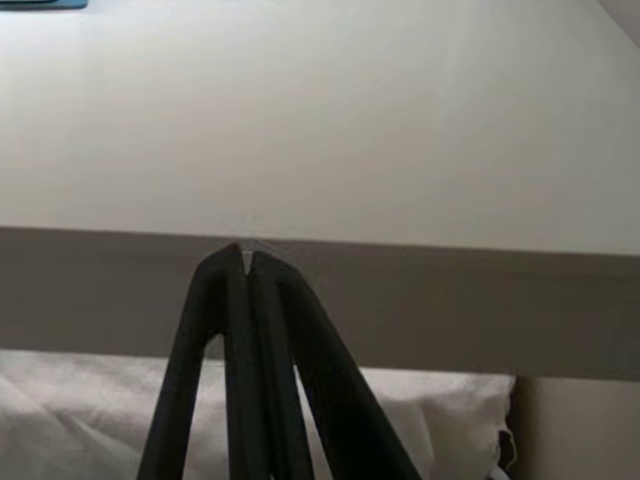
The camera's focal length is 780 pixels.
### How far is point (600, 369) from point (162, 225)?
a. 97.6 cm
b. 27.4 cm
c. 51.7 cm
b

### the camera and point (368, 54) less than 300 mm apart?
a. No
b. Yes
a

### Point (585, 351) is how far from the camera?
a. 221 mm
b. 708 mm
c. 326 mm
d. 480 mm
d

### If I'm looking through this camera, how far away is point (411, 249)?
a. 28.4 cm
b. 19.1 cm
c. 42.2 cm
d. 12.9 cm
c

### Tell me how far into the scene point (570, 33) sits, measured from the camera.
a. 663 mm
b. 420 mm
a

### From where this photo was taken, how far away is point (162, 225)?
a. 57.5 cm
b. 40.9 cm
b

